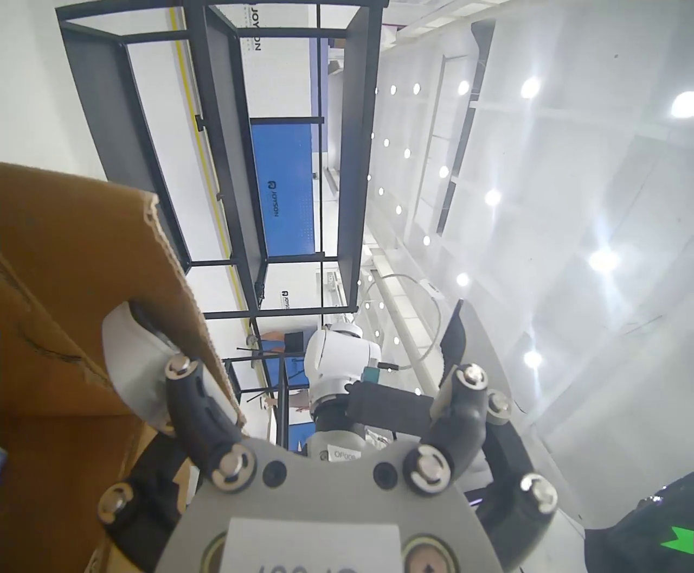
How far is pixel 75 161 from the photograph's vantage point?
0.335 metres

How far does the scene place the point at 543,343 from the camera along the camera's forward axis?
4.318m

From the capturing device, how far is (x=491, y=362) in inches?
3.52

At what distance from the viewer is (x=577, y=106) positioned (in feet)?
10.414

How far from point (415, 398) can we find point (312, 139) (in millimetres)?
2814

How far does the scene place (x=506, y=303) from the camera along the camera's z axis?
15.506ft

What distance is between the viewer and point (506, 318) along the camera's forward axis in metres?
4.726

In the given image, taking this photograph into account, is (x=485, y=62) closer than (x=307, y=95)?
No

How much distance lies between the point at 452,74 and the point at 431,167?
1.551 meters

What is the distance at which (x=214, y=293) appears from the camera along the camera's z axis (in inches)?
105.59

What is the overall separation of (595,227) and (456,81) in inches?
129.00

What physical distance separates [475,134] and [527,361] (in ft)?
13.656

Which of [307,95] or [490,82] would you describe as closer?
[307,95]

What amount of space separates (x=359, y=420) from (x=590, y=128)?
16.731 feet

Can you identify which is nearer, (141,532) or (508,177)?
(141,532)

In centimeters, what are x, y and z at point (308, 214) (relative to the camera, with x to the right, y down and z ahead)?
(-26.5, -89.2, 300.0)

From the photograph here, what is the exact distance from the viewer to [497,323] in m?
4.852

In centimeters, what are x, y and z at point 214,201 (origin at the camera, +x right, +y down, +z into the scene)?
(-126.9, -97.4, 278.7)

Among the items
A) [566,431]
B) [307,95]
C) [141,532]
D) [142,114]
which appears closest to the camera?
[141,532]

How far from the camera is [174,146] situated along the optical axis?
205.7 centimetres

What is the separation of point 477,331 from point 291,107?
2.846 meters

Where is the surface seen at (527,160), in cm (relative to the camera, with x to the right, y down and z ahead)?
(308.0, -205.3, 389.1)

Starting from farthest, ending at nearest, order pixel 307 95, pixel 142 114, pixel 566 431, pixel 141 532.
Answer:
pixel 566 431 → pixel 307 95 → pixel 142 114 → pixel 141 532
